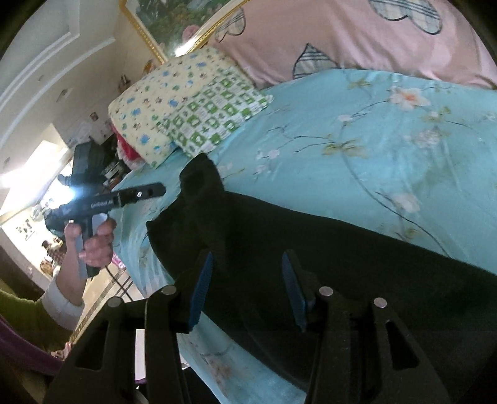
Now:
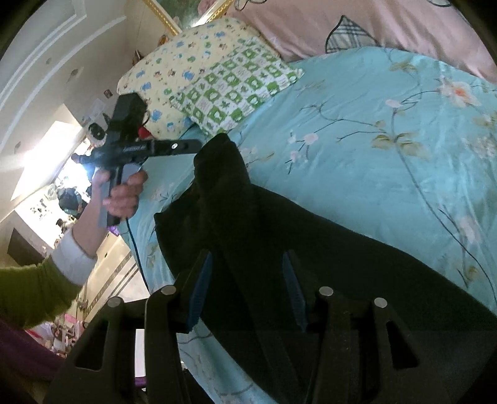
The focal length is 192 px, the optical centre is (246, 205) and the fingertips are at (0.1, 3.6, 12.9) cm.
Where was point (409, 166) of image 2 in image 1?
[350, 165]
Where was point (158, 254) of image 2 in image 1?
[150, 256]
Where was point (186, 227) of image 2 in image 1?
[174, 230]
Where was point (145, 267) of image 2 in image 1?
[138, 269]
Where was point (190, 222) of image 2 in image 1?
[178, 226]
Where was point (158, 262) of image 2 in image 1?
[150, 263]
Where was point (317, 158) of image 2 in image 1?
[278, 168]
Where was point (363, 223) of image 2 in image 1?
[313, 210]
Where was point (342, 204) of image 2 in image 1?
[296, 199]
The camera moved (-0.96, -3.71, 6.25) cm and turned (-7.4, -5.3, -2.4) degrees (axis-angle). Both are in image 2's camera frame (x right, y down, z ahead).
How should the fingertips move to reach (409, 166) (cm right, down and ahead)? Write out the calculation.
Same point in image 1: (350, 165)
Lens distortion: too large to triangulate
Depth: about 15.3 cm
Right of the camera: about 18.2 cm
Down from the camera: about -4.3 cm
From the fingertips = (right, down, depth) - fingertips = (18.2, -4.3, 15.3) - (0.1, 3.6, 12.9) = (18.1, -7.9, 2.4) cm
Between the fingers? no
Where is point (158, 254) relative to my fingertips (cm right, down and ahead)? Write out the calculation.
Same point in image 1: (150, 256)
Lens distortion: large, but it has little effect on this depth
With the camera's turn undone = (150, 256) rotated by (7.4, 5.3, 2.4) degrees = (172, 225)
Shift in y = 225 - 254 = -29 px
Pixels from centre = 225 - 205 = 20 px
Depth = (focal length * move down - pixels from centre * move ahead) / shift = (192 * (-3.71) - 20 * 6.25) / (-29) = (-712.32 - 125) / (-29) = -837.32 / (-29) = 28.9 cm
Right of the camera: about -14.8 cm
Down from the camera: about 8.3 cm
From the fingertips = (right, down, depth) - fingertips = (-14.8, 8.3, 28.9) - (0.1, 3.6, 12.9) = (-14.9, 4.7, 16.0) cm
Between the fingers? no
